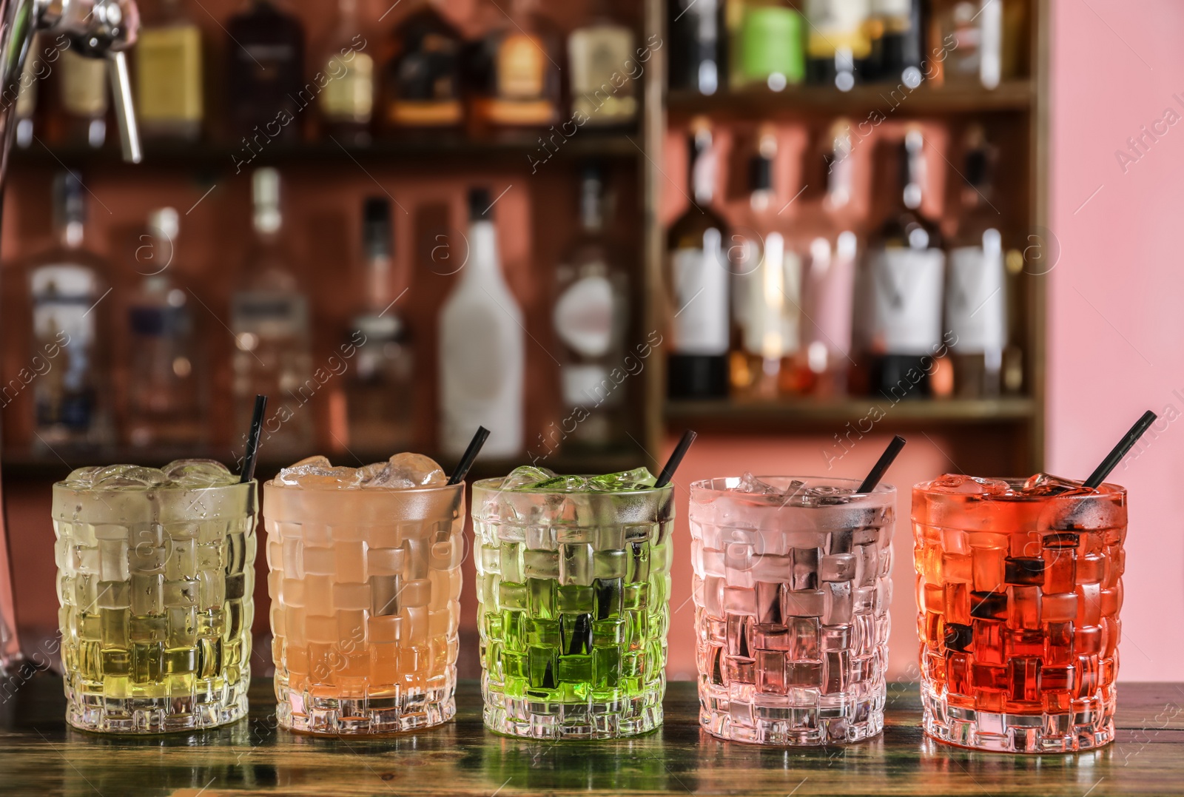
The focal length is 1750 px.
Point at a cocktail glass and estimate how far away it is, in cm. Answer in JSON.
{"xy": [365, 595], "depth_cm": 73.4}
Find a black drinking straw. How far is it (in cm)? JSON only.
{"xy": [254, 439], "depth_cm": 74.6}
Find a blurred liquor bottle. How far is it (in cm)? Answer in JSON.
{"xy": [272, 331], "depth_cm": 153.1}
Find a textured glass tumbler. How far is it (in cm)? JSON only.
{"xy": [1020, 617], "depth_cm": 70.8}
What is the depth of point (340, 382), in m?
1.536
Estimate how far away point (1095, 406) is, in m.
1.549
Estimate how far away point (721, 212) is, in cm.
155.4
